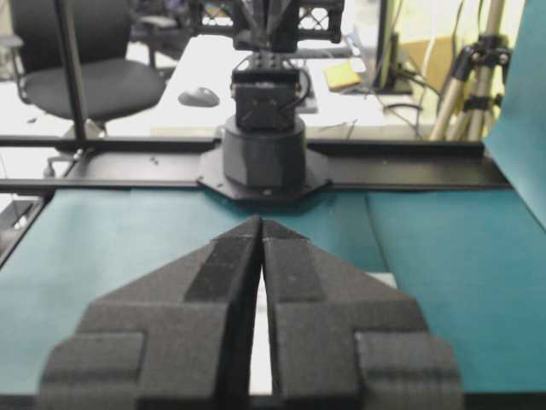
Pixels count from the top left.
Operator: Guess how far the point at [121, 28] is from the lens. Round it. Don't use digits.
Robot: two hundred twenty-three centimetres
Operator: So how far away from us is the point at [150, 223] in this picture? Round it. Don't use digits.
Robot: seventy-five centimetres
Operator: Which is the far one, the point at [363, 20] or the point at [310, 177]?
Robot: the point at [363, 20]
Operator: Find the depth of the point at [171, 122]. Round it. Don't use digits.
Robot: one hundred eighteen centimetres
